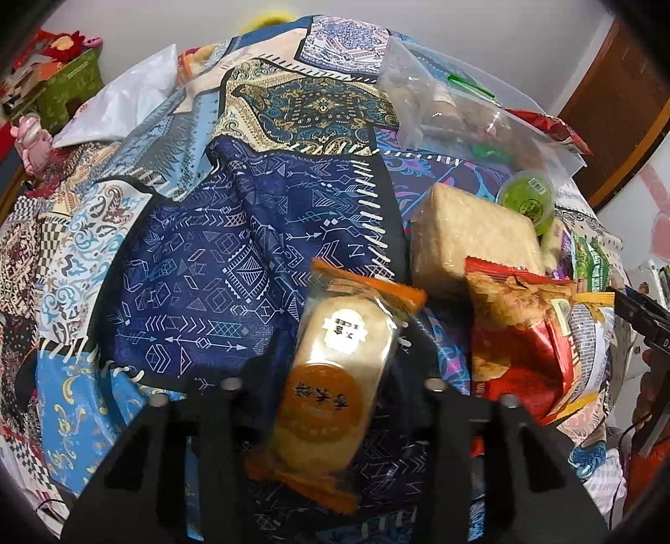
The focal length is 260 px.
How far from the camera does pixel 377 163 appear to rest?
0.189 m

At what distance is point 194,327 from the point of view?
11.5 centimetres

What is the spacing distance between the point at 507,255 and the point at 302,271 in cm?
10.8

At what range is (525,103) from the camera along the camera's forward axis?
257mm

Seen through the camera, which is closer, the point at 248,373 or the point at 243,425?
the point at 243,425

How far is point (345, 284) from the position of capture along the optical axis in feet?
0.373

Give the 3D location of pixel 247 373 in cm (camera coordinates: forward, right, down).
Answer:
(8.3, -3.1, 3.7)

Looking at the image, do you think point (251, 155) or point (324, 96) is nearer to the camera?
point (251, 155)

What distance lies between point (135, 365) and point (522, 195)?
0.290 m

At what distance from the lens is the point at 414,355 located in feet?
0.319

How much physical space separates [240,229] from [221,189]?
0.040m

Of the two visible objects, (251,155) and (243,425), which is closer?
(243,425)

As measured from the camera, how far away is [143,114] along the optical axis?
0.412m

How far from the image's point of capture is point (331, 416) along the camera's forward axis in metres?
0.081

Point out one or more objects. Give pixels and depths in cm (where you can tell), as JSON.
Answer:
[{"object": "clear zip bag", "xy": [452, 104]}, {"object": "green jelly cup", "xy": [528, 200], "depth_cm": 15.6}, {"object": "white bag", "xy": [121, 100]}, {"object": "orange-edged rice cracker pack", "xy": [335, 376], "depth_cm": 8.8}, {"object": "blue patterned cloth", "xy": [200, 268], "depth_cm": 13.3}, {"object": "red chip bag", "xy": [514, 334], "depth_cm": 8.6}]

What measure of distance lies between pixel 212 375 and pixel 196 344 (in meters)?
0.018

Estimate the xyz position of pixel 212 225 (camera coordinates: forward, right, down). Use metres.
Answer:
(0.147, -0.077, -0.028)

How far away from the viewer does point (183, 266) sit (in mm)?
132
